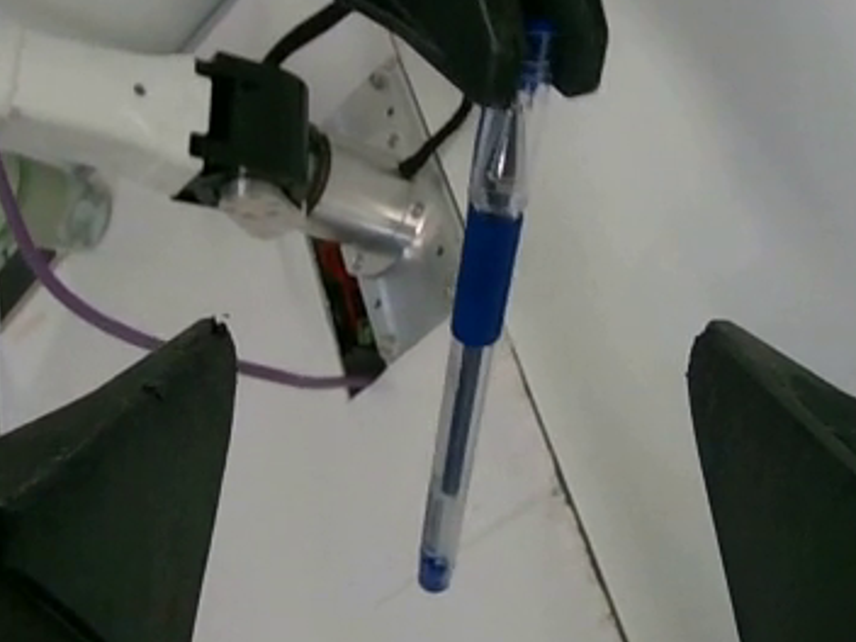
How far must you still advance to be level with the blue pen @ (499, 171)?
25 mm
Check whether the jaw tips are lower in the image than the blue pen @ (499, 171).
yes
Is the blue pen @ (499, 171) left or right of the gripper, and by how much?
6 mm right
